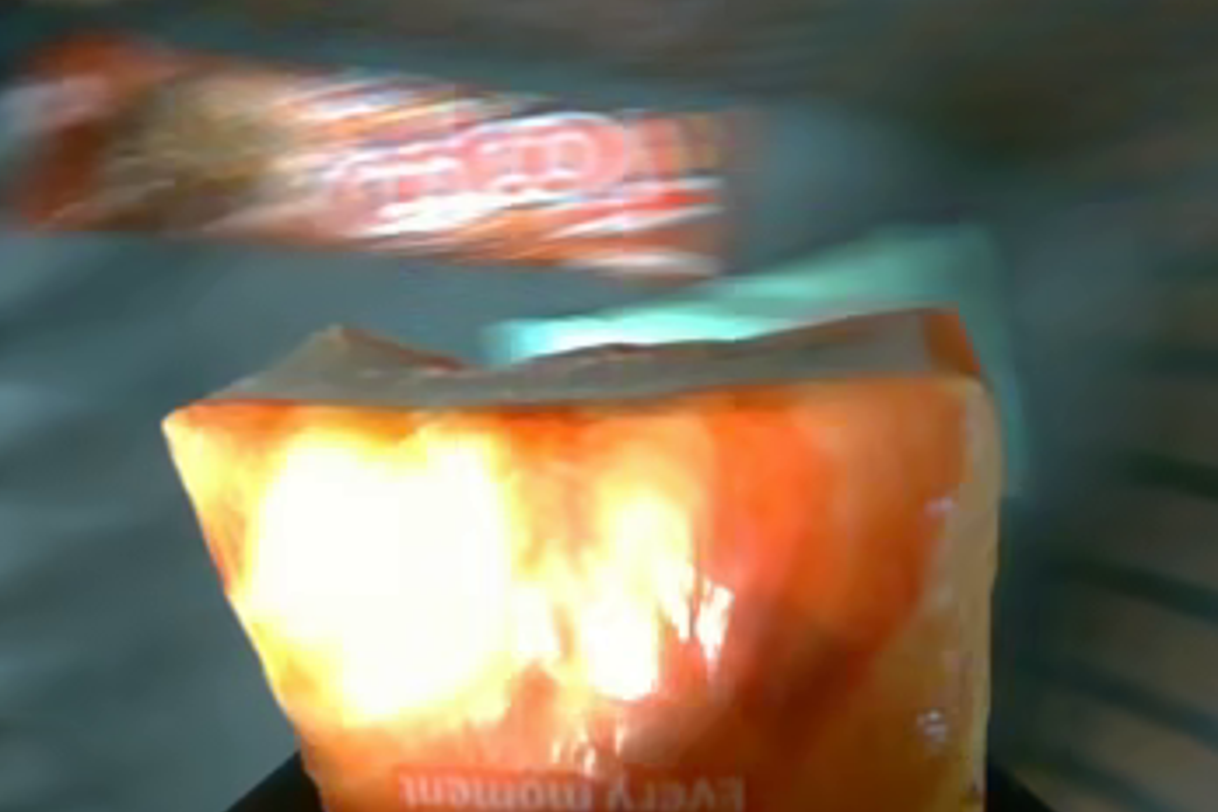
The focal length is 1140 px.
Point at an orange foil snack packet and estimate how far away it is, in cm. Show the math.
Pixel: (208, 145)
Opposite edges: (35, 129), (722, 184)
Span in the image = sqrt((722 - 35)**2 + (184 - 129)**2) = 689 px
Real span ~ 18.1 cm
Distance = focal length * real span / span in the image = 1140 * 18.1 / 689 = 29.9 cm
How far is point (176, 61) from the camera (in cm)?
28.0
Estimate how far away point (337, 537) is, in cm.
6.6
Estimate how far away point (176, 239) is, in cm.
29.0
